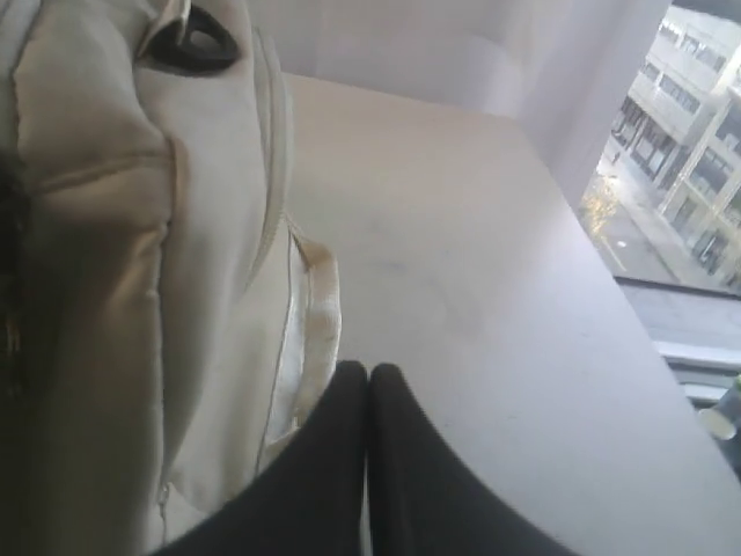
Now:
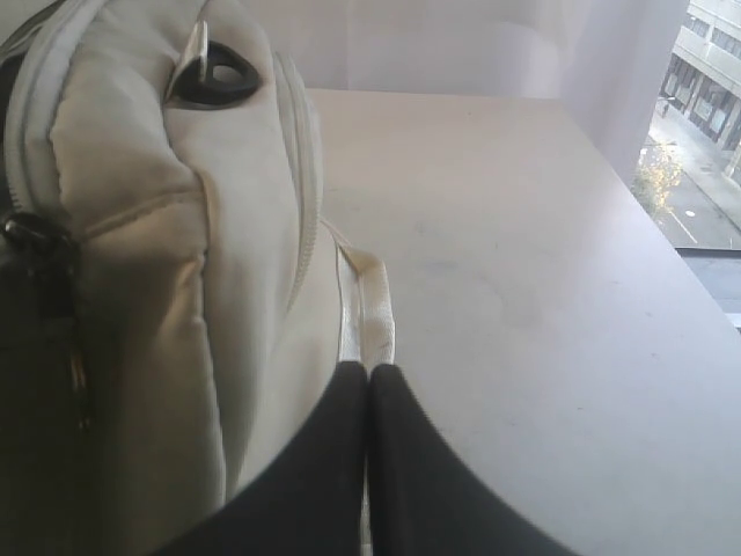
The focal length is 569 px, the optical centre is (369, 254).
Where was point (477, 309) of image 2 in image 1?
[421, 313]
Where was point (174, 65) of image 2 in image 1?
[149, 23]
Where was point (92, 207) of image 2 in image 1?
[50, 160]
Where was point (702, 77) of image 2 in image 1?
[647, 118]
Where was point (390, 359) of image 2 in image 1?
[334, 353]
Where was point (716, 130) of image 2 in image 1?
[653, 169]
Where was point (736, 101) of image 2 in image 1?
[675, 145]
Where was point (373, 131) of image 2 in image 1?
[337, 123]
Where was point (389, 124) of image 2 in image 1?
[353, 118]
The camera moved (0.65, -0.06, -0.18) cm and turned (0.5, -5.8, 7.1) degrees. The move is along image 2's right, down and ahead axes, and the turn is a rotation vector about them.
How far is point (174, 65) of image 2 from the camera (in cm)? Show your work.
In image 1: (149, 23)
Lens distortion: small
Corrected for the turn = (149, 23) rotated by (-0.5, 5.8, -7.1) degrees = (188, 61)
Shift in x = 188 - 174 = 14 px
Pixels from centre = 188 - 369 = -181 px
Depth = (focal length · move right - pixels from centre · move ahead) / shift = (569 · 0.65 - (-181) · (-0.18)) / 14 = (369.85 - 32.58) / 14 = 337.27 / 14 = 24.1 cm
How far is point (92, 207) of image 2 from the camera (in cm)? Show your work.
In image 1: (50, 160)
Lens distortion: small
Corrected for the turn = (50, 160) rotated by (-0.5, 5.8, -7.1) degrees = (114, 204)
Shift in x = 114 - 92 = 22 px
Pixels from centre = 114 - 369 = -255 px
Depth = (focal length · move right - pixels from centre · move ahead) / shift = (569 · 0.65 - (-255) · (-0.18)) / 22 = (369.85 - 45.9) / 22 = 323.95 / 22 = 14.7 cm
